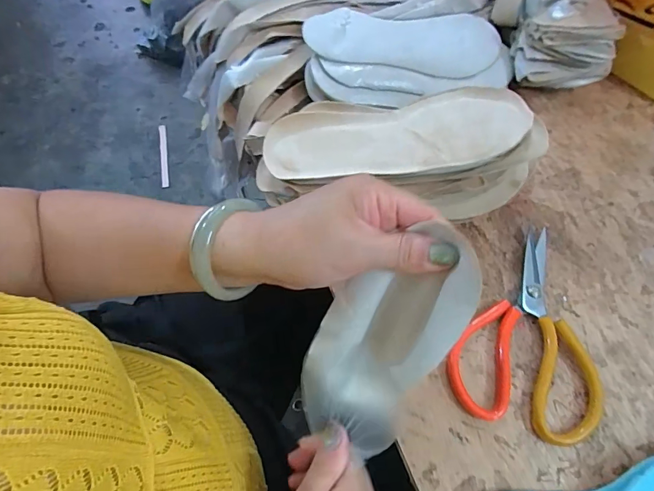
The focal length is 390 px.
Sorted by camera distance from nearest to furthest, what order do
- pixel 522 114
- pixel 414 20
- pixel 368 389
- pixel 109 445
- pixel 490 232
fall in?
pixel 109 445 → pixel 368 389 → pixel 522 114 → pixel 490 232 → pixel 414 20

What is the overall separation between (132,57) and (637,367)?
1786 millimetres

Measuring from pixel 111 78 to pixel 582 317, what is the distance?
1.673 m

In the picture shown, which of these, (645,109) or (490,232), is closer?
(490,232)

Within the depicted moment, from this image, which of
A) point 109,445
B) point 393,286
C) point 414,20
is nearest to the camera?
point 109,445

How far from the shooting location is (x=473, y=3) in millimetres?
488

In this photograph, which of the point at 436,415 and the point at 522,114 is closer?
the point at 436,415

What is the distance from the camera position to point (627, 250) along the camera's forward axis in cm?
39.5

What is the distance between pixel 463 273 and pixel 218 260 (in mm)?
149

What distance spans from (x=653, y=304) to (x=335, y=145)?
333mm

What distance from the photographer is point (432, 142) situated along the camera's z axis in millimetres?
353

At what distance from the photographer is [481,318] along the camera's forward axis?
344 millimetres

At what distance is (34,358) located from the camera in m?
0.188

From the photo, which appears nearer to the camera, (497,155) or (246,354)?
(497,155)

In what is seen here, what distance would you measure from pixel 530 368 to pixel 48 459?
0.341 metres

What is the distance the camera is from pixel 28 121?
4.519ft

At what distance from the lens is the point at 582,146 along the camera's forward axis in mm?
454

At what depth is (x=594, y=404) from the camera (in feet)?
1.045

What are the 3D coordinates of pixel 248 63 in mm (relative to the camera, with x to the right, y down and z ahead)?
(-92, -213, 456)

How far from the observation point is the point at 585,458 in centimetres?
30.8

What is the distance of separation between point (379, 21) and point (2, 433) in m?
0.484

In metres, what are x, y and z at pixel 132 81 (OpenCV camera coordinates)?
(-0.726, -0.613, 1.466)

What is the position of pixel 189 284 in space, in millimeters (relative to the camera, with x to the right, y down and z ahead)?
(-102, 29, 291)
